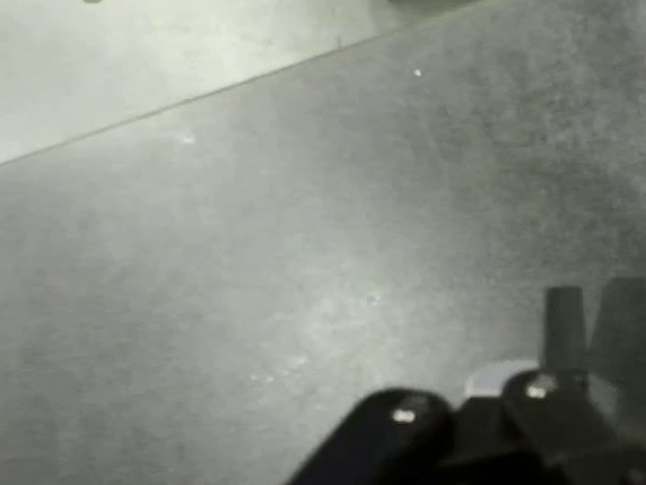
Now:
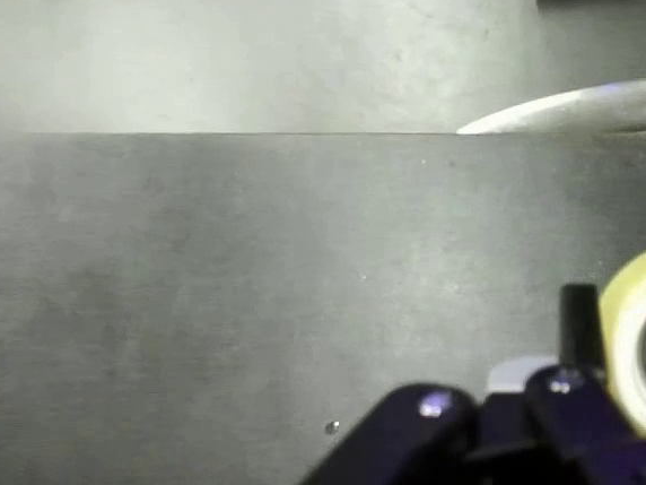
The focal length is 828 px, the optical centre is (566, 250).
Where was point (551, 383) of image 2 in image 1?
on the gripper
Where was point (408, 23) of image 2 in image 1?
[246, 57]
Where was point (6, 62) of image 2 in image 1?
out of view
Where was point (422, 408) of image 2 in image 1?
on the gripper
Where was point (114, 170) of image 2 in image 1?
out of view
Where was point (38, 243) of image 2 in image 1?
out of view
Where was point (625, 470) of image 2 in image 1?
on the gripper
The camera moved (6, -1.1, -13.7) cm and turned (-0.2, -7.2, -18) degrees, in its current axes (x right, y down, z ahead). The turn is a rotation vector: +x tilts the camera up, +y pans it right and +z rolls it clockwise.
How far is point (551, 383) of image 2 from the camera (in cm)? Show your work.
Match in image 1: it moves with the camera, so can't triangulate
Estimated depth ≈ 12.3 cm
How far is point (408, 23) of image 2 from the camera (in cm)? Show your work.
Match in image 1: (246, 57)
Lens distortion: small
Without the rotation = (246, 57) rotated by (0.2, 7.2, 18) degrees = (431, -10)
Parallax in y = -10 - 23 = -33 px
Pixels from centre = -10 - 250 = -260 px
Depth = (focal length · move down - pixels from centre · move ahead) / parallax = (828 · (-1.1) - (-260) · (-13.7)) / (-33) = (-910.8 - 3562) / (-33) = -4472.8 / (-33) = 135.5 cm
